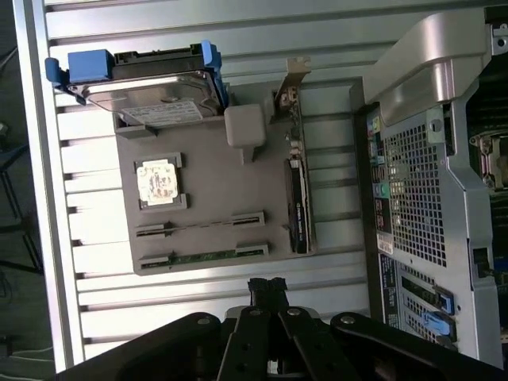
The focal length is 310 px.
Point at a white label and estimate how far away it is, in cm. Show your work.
Pixel: (175, 113)
Edge pixels: (134, 118), (197, 110)
Span in pixels = sqrt((197 - 134)^2 + (118 - 110)^2) = 64 px
Physical span ≈ 6.1 cm
Distance = focal length * physical span / span in pixels = 310 * 6.1 / 64 = 29.5 cm
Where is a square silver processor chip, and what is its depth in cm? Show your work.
Pixel: (157, 182)
Edge pixels: (155, 161), (159, 204)
Span in pixels = sqrt((159 - 155)^2 + (204 - 161)^2) = 43 px
Physical span ≈ 4.9 cm
Distance = focal length * physical span / span in pixels = 310 * 4.9 / 43 = 35.3 cm
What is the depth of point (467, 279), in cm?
21.0
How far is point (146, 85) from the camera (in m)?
0.221
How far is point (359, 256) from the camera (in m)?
0.373
